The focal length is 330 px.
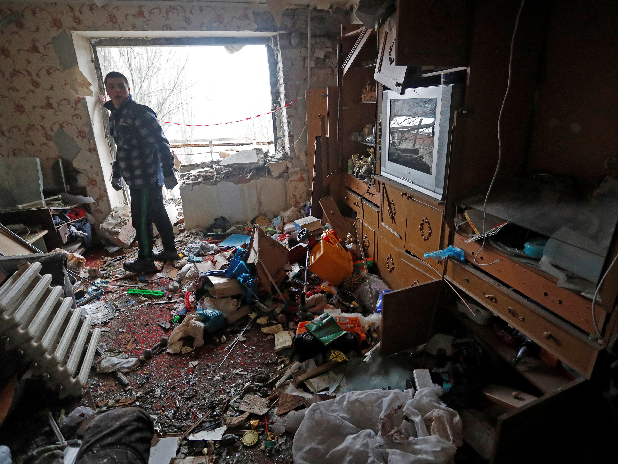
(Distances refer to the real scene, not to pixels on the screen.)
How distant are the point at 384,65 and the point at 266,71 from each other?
219 cm

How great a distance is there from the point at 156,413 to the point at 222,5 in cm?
352

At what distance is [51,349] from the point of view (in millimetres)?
1521

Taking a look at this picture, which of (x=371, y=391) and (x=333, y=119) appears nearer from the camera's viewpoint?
(x=371, y=391)

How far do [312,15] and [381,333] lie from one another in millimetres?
3279

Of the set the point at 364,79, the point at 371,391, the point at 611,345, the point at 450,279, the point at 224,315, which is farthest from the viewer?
the point at 364,79

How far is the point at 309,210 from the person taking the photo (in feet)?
11.6

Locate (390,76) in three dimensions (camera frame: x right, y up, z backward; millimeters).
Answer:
(483, 913, -1919)

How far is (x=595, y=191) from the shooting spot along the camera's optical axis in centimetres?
125

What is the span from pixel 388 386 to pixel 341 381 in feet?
0.80

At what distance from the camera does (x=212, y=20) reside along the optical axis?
129 inches

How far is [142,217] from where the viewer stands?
9.85ft

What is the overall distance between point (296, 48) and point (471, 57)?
252 cm

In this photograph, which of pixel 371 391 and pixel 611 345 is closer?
pixel 611 345

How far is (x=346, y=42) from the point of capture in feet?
8.89

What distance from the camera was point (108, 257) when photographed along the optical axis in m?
3.44

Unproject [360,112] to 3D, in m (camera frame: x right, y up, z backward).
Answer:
(0.48, 1.10, -3.01)

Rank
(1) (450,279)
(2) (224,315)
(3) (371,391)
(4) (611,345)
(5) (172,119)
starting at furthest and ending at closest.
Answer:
(5) (172,119)
(2) (224,315)
(1) (450,279)
(3) (371,391)
(4) (611,345)

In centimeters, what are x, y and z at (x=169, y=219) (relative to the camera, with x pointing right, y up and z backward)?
(-147, 14, -351)

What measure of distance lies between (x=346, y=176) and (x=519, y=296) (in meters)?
2.08

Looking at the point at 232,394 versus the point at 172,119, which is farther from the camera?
the point at 172,119

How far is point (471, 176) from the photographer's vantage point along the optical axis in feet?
5.19

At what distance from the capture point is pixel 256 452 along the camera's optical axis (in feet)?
4.72
